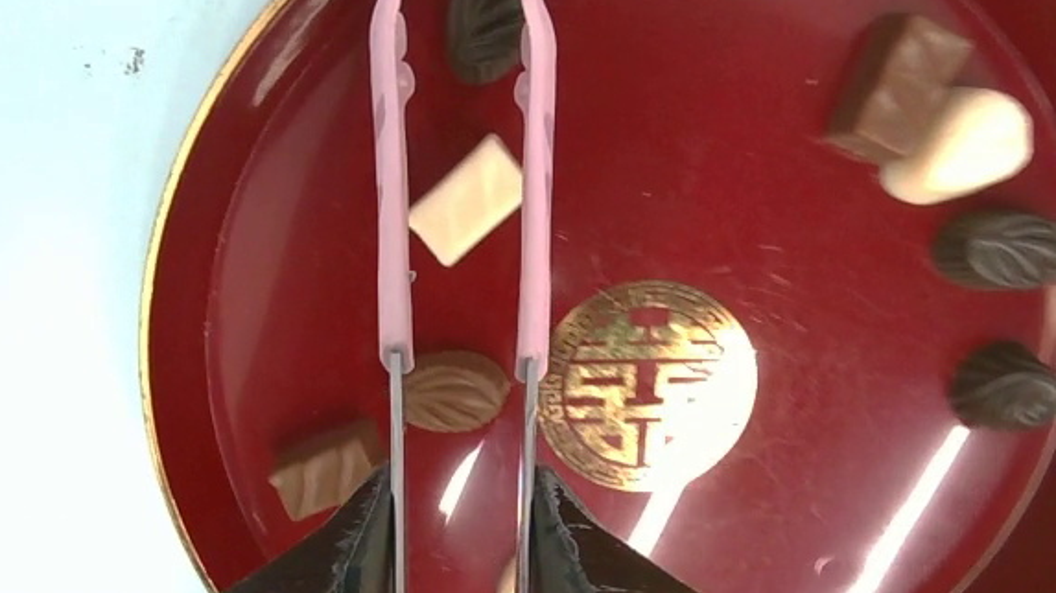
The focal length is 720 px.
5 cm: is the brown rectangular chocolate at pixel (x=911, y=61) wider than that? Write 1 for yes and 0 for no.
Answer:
0
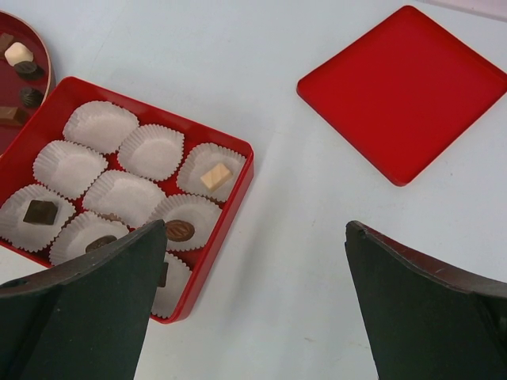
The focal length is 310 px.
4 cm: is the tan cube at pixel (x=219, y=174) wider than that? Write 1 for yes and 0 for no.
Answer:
0
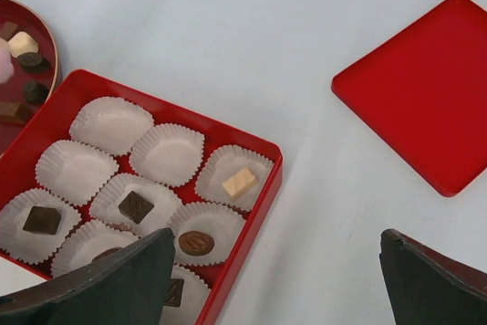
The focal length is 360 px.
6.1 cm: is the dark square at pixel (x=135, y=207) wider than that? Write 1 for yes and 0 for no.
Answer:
0
